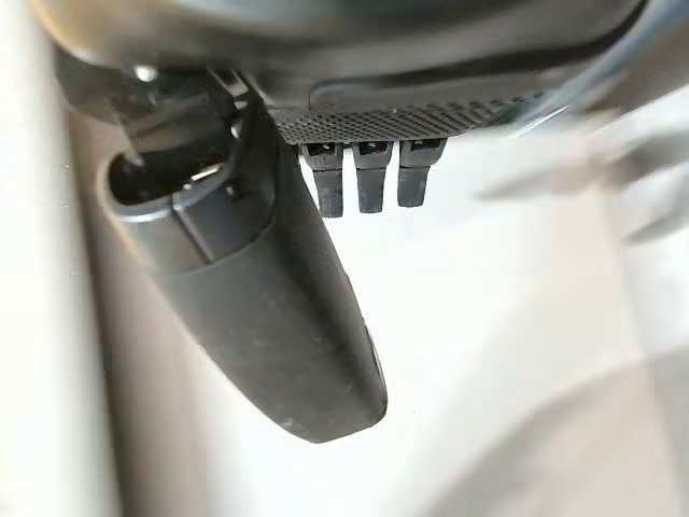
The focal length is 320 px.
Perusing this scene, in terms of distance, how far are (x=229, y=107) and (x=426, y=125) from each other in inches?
1.74

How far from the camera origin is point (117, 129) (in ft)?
0.88

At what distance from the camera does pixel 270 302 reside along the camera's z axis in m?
0.06

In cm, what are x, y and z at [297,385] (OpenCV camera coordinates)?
(-1.1, 2.7, 7.5)

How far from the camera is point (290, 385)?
75mm

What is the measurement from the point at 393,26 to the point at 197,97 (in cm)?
3.0

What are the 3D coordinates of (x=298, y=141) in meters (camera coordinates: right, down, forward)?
(-0.012, -0.034, 0.087)

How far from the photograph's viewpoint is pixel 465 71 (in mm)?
53

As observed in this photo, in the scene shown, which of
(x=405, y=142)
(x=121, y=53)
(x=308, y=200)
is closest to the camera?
(x=121, y=53)

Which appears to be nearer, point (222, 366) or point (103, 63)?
point (103, 63)

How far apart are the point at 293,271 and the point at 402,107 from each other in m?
0.04

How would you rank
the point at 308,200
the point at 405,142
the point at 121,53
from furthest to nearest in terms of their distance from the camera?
1. the point at 405,142
2. the point at 308,200
3. the point at 121,53

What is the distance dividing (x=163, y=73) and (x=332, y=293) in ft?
0.15

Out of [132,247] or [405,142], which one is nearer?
[132,247]

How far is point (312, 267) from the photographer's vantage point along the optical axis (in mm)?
64

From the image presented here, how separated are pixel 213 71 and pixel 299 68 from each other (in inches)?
0.50

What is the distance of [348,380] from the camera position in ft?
0.27

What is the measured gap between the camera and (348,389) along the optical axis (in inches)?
3.31

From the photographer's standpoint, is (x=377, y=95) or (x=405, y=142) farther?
(x=405, y=142)

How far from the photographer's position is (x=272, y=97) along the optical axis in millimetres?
56

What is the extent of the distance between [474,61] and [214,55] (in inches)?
1.53

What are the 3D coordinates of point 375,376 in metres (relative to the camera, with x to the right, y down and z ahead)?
(0.009, 0.032, 0.095)

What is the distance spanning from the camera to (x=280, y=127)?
2.74 inches
